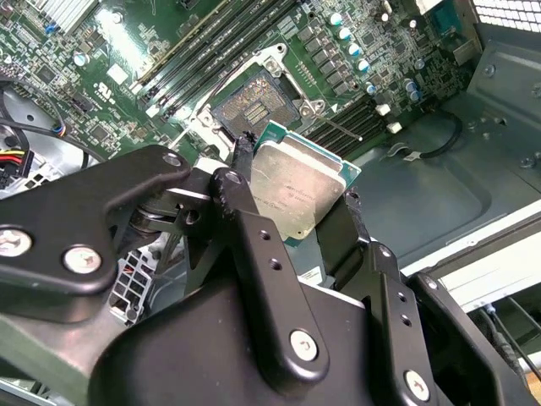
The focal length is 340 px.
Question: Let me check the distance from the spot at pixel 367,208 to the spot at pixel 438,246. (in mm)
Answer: roughly 79 mm

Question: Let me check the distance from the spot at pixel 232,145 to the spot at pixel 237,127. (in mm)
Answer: roughly 16 mm

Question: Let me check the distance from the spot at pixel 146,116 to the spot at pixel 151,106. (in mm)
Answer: roughly 25 mm

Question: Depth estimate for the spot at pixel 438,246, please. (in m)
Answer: I'd say 0.186 m.

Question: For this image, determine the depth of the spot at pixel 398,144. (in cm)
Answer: The spot at pixel 398,144 sits about 28.6 cm away.

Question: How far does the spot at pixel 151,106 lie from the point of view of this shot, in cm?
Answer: 26.8 cm, roughly.

